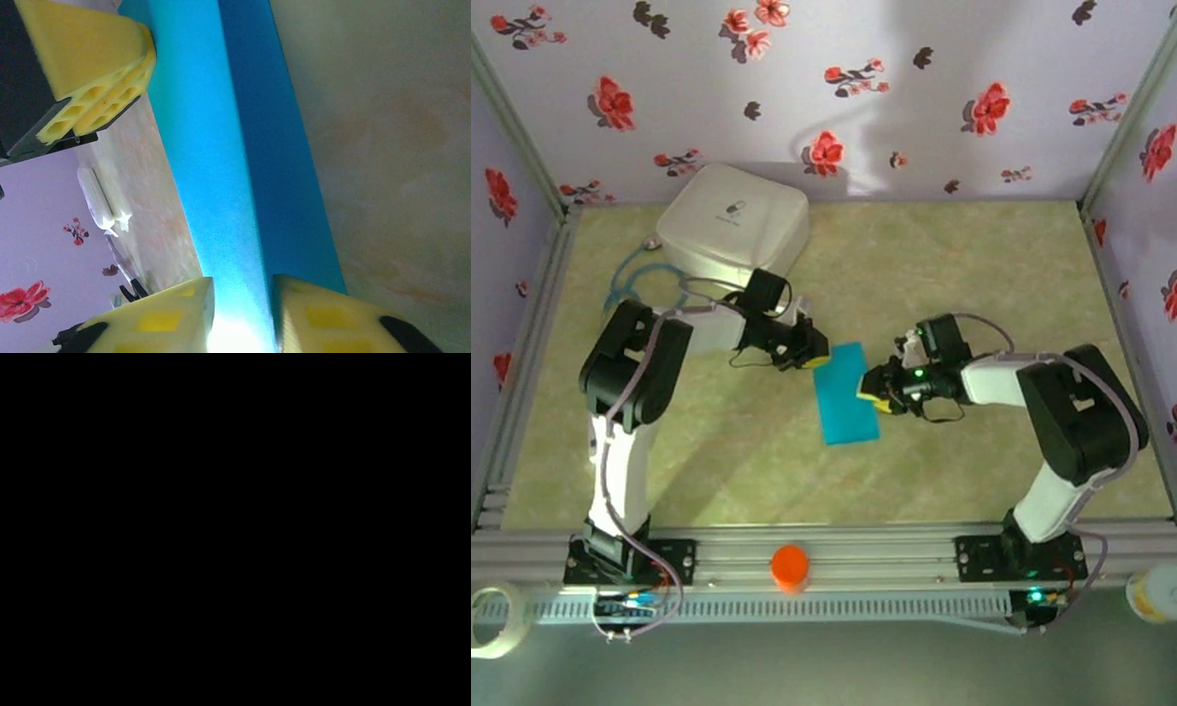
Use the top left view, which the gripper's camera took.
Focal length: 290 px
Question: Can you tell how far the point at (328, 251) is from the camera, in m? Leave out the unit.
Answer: 0.081

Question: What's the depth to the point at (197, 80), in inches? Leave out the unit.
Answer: 3.7

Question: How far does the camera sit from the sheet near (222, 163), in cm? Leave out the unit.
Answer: 9.6

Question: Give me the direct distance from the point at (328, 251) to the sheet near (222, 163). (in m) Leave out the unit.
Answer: 0.043

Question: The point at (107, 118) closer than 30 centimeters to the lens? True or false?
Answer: True

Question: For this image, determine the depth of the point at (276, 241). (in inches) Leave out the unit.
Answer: 3.4

